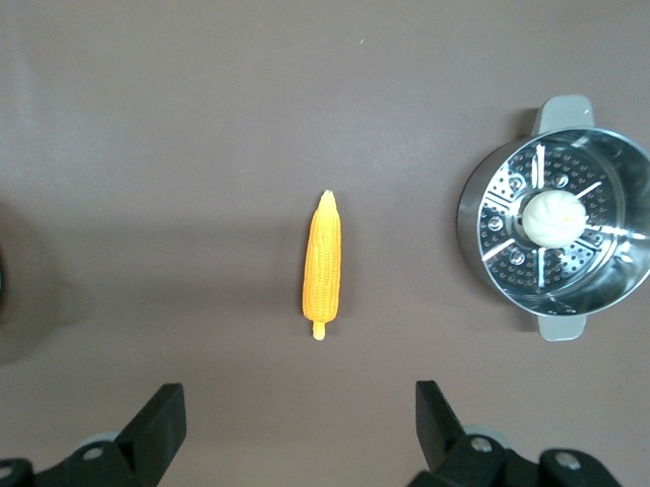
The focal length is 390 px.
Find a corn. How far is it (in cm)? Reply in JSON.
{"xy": [321, 284], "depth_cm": 53.0}
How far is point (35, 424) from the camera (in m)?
0.61
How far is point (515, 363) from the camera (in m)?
0.59
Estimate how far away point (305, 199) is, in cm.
55.4
